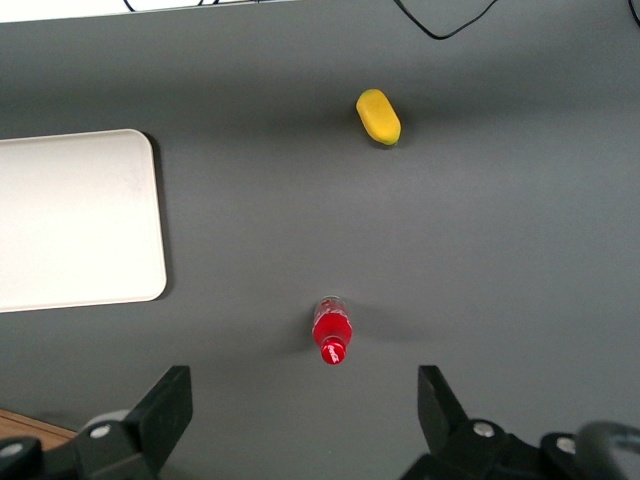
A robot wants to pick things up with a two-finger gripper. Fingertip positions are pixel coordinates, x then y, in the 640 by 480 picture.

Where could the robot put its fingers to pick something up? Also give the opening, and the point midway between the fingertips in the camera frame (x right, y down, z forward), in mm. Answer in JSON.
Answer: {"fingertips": [[350, 109], [402, 128]], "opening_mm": 84, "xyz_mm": [78, -183, 579]}

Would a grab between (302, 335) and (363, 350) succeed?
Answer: Yes

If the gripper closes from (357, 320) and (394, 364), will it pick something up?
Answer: No

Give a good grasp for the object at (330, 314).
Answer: [[311, 340], [352, 336]]

